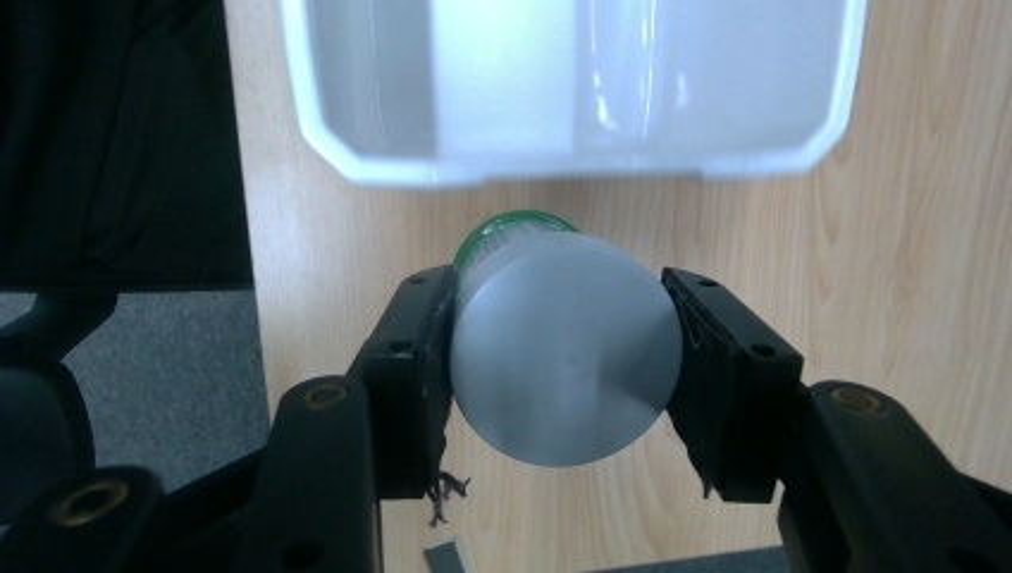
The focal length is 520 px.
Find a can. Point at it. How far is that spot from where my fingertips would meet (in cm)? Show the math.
Where the fingertips would meet: at (545, 326), depth ≈ 11.2 cm
Can: at (554, 359), depth ≈ 8.7 cm
Forward = object depth - fingertip depth = 8.7 - 11.2 = -2.5 cm
Right of the fingertips ≈ 0.0 cm
Down from the fingertips ≈ 0.4 cm
Distance = √(forward² + right² + down²) = √((-2.5)² + 0.0² + 0.4²) = 2.5 cm
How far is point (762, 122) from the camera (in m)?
0.299
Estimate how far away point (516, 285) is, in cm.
8.5
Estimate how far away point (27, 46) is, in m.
0.237
